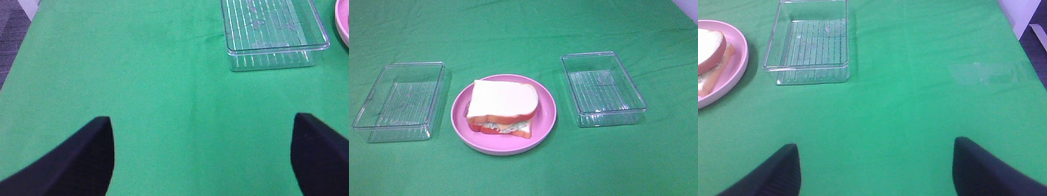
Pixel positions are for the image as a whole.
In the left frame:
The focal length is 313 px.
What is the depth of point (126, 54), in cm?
47.5
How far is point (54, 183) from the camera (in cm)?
7.5
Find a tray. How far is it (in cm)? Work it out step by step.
Location: (317, 30)
Edges: (223, 22), (315, 10)
Span in pixels = sqrt((315 - 223)^2 + (22 - 10)^2) = 93 px
Physical span: about 14.1 cm
Distance = focal length * physical span / span in pixels = 313 * 14.1 / 93 = 47.5 cm
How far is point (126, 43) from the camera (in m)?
0.490
